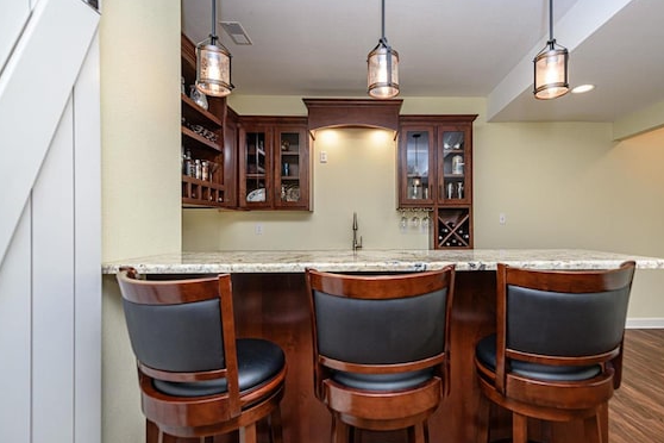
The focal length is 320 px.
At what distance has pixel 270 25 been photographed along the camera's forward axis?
7.54ft

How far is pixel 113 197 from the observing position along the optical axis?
1.25 metres

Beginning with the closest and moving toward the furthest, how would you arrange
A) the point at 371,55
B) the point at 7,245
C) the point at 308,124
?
the point at 7,245
the point at 371,55
the point at 308,124

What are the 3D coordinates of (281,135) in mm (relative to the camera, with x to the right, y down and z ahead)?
(-517, -896, 3332)

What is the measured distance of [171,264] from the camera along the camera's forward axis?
3.68 feet

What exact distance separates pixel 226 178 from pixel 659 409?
3569 mm

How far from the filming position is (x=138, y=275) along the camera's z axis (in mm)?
1175

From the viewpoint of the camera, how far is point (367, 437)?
1.34 meters

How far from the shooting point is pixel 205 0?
6.80 ft

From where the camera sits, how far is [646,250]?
345cm

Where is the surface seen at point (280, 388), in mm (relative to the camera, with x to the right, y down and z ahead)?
(-163, 536, 1023)

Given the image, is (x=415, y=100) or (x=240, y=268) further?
(x=415, y=100)

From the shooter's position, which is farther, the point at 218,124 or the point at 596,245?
the point at 596,245

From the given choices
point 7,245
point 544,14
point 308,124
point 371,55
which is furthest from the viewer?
point 308,124

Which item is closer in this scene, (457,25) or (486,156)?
(457,25)

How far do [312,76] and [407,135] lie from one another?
1.11 metres

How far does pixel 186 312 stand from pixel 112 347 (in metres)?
0.61

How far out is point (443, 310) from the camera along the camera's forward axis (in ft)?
2.94

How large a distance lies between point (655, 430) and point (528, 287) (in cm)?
185

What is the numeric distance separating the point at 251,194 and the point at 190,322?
2545mm

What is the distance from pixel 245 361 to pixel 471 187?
2.91 metres

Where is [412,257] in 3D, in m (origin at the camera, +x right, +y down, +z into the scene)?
(0.31, 0.14, 1.22)

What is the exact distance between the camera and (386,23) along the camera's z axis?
223 cm
